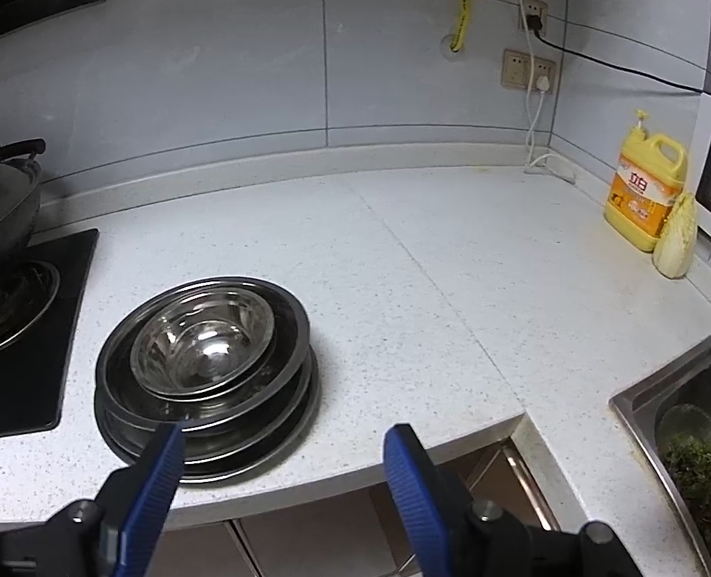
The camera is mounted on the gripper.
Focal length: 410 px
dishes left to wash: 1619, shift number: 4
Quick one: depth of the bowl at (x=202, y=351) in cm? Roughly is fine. It's about 35 cm away.
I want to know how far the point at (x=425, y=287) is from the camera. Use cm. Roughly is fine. It's roughly 49 cm from the lens.
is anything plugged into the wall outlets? yes, a couple of plugs
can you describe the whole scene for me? it's a kitchen corner with a pale speckled counter and grey wall tiles. a stack of shiny metal bowls sits near a black cooktop on the left, and a yellow pump bottle stands by the wall on the right next to a pale, leafy vegetable. part of a sink with something green in it shows at the right edge, and two blue-padded gripper fingers reach in from the bottom.
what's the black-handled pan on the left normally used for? cooking food
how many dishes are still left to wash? there are 1619 dishes left to wash.
